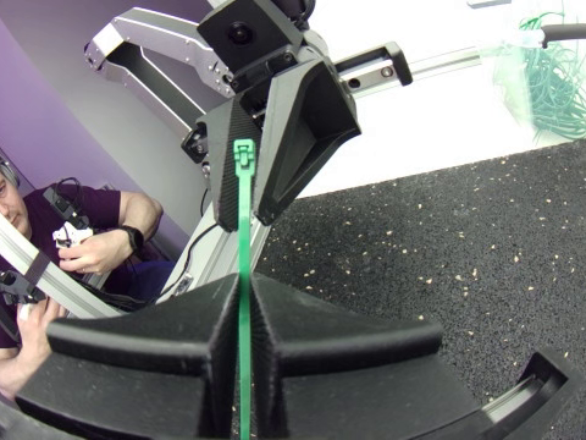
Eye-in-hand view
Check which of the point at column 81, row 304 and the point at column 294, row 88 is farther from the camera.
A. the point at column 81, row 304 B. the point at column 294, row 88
A.
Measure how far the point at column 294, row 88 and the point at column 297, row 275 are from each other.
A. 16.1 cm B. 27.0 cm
B.
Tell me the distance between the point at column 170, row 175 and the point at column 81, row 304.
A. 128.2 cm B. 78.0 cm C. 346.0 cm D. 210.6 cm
A.
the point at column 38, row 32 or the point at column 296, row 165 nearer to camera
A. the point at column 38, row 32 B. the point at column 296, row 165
B.
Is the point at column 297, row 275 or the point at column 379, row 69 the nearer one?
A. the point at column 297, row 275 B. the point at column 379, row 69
B.
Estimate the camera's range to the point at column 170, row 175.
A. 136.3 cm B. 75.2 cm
A.
